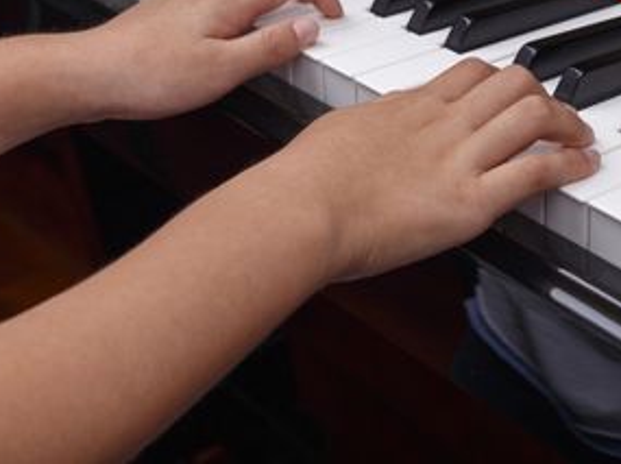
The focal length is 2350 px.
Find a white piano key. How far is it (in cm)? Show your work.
Pixel: (417, 66)
Opposite edges: (325, 77), (604, 16)
Apparent span = √((604 - 325)² + (77 - 16)²) = 286 px
Physical span ≈ 12.8 cm
Distance = focal length · physical span / apparent span = 2350 · 12.8 / 286 = 105.2 cm
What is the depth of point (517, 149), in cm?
96.9
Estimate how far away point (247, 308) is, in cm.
92.0
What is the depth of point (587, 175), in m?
0.965
